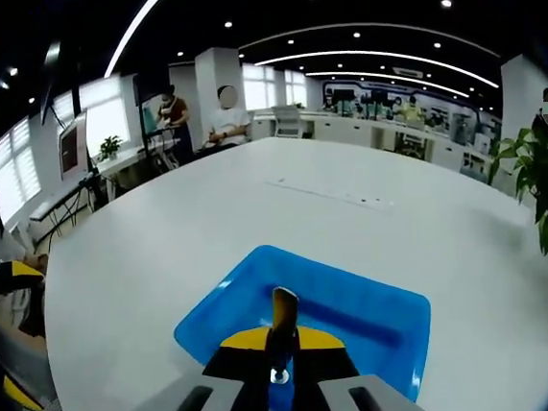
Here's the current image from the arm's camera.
In the actual world, the point at (360, 113) is how far from the point at (435, 348) in mm? Number only.
5755

Camera distance of the point at (435, 348) in mm? Number only.
113

Report the depth value at the point at (190, 64). (Unit: mm) Number only.
3579

Which is nearer to the camera, would you say: the point at (154, 244) or the point at (360, 113)?
point at (154, 244)

does the point at (251, 236) exceed 600 millimetres in distance from the camera
(Y/N)
N

